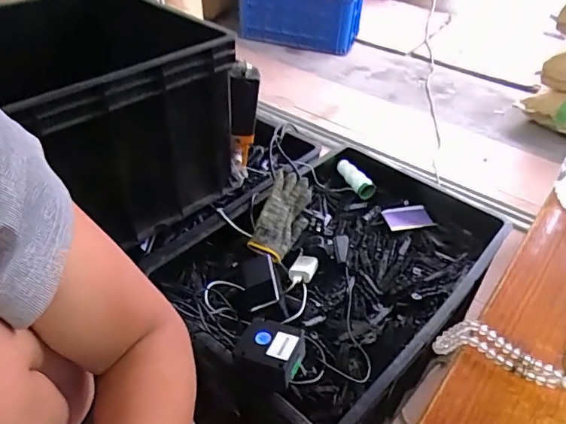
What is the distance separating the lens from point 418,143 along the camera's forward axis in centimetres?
174.1

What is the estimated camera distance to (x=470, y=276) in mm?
858

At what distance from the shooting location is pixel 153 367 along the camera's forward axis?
0.283m

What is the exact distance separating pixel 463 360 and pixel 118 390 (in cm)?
24.4

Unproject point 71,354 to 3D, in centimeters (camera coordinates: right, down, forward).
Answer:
(-12.6, 8.5, 28.3)

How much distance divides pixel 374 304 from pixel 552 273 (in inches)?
16.22

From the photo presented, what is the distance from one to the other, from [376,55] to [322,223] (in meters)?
1.697

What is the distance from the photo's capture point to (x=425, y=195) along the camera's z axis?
101.2 cm

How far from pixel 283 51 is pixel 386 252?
68.54 inches

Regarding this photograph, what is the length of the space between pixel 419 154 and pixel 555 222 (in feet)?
3.935

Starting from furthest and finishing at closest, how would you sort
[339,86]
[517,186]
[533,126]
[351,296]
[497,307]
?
[339,86] → [533,126] → [517,186] → [351,296] → [497,307]

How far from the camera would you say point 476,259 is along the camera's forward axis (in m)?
0.893

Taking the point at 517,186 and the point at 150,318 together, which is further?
the point at 517,186

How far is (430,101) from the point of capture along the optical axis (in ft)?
6.522

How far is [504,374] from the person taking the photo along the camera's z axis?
34.7 centimetres

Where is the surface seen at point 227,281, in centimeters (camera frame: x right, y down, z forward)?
(-10.0, 12.6, 85.8)

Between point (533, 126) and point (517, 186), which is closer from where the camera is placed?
point (517, 186)

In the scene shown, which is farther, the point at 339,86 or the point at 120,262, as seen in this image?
the point at 339,86

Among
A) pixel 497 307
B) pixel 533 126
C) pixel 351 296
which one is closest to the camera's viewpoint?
pixel 497 307

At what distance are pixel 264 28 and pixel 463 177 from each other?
134.0cm

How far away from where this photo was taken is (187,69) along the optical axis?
0.721 metres

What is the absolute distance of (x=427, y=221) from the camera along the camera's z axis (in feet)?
3.191

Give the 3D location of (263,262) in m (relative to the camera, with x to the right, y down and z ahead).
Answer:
(-0.036, 0.094, 0.879)
